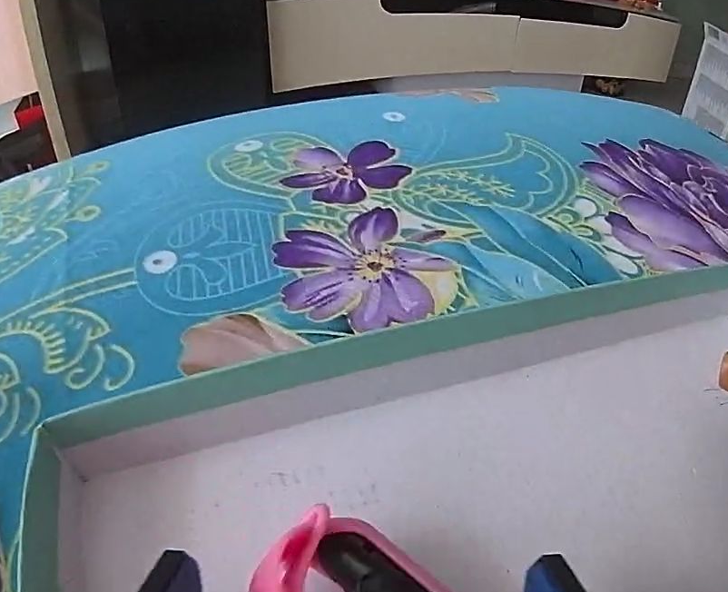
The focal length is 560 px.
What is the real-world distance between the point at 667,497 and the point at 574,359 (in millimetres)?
63

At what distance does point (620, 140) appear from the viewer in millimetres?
343

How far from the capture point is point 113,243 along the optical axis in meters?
0.248

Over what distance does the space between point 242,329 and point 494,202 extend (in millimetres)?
142

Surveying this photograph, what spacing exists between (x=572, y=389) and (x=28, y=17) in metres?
0.883

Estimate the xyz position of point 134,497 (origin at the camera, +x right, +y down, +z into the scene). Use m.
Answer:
(-0.072, 0.060, 0.154)

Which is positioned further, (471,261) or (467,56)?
(467,56)

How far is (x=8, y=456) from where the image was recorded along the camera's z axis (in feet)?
0.550

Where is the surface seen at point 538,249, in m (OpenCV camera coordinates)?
(0.080, -0.024, 0.251)

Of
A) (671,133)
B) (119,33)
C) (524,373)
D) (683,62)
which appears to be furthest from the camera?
(683,62)

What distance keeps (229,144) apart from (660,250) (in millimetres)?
242

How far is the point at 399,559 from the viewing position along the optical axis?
129mm

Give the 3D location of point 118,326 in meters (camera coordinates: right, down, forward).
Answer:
(-0.100, 0.009, 0.212)

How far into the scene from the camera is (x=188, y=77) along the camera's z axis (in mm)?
1097

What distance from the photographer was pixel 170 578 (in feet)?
0.284

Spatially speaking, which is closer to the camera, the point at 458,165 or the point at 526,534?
the point at 526,534

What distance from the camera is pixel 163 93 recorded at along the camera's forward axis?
3.606ft

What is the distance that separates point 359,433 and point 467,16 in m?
1.336

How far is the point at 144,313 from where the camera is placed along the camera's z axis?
217mm

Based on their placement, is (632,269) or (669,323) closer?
(669,323)

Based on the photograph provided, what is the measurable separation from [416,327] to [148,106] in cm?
113.5

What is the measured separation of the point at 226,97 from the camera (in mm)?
1161

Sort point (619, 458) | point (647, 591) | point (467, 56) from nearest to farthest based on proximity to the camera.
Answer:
point (647, 591)
point (619, 458)
point (467, 56)
